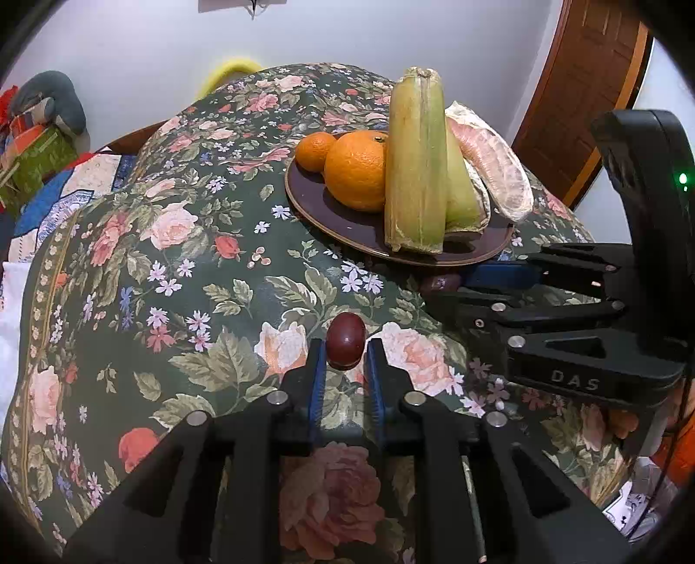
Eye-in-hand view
**Is the separation between the spot at pixel (345, 430) and the camera under 6 cm? (Y/N)**
N

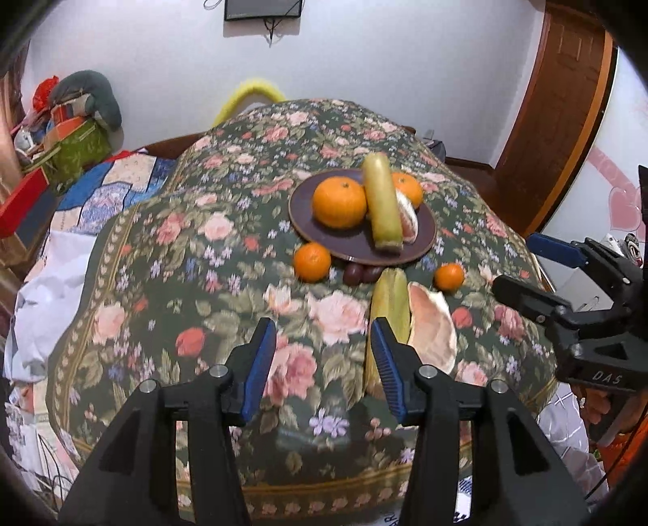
**Is the separation between the spot at pixel (424, 404) and the camera under 3 cm? (Y/N)**
N

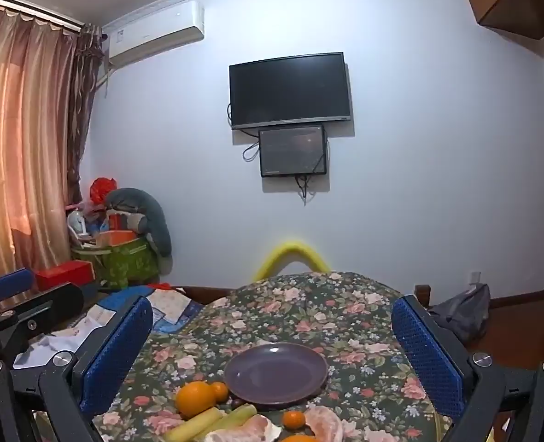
**Is the separation between the spot at pixel (501, 233) and the camera under 70 cm? (Y/N)**
N

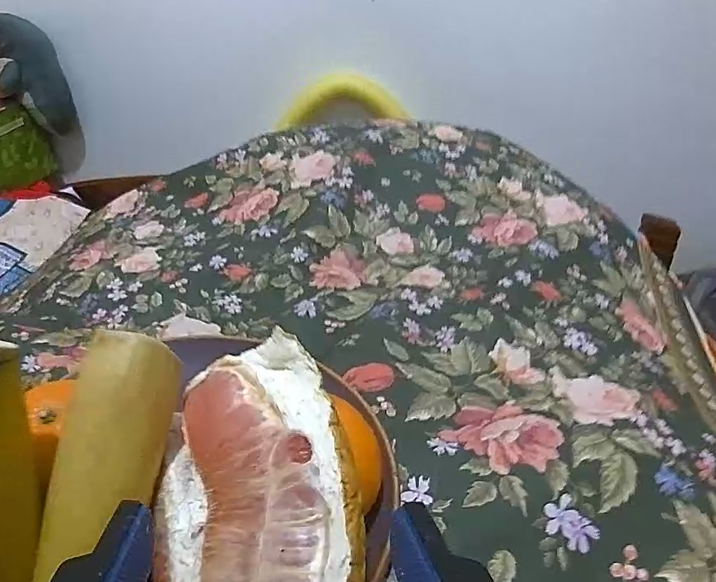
**Is the separation between the spot at pixel (657, 462) and the camera under 40 cm? (Y/N)**
Y

